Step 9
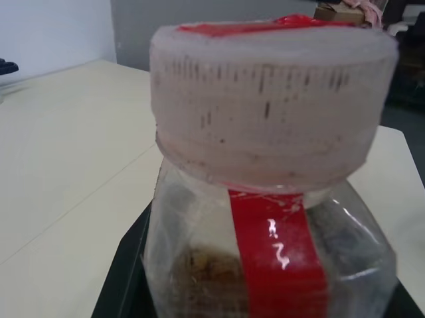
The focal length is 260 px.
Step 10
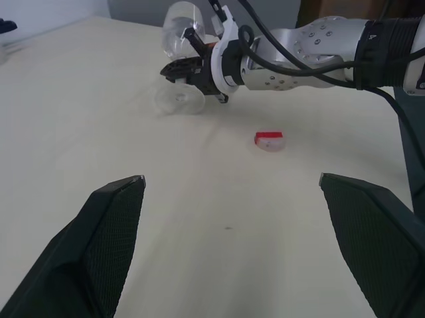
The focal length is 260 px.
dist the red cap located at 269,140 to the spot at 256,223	13 cm
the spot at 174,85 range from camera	40 cm
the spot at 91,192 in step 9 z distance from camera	32 cm
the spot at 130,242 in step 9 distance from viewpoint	7 cm
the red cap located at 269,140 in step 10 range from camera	34 cm
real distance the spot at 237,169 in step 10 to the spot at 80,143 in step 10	20 cm
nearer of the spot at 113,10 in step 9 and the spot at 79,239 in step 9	The spot at 79,239 in step 9
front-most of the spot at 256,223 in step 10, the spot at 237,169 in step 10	The spot at 256,223 in step 10
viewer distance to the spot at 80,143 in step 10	33 cm
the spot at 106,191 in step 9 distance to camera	33 cm
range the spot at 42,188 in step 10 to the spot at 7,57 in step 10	46 cm
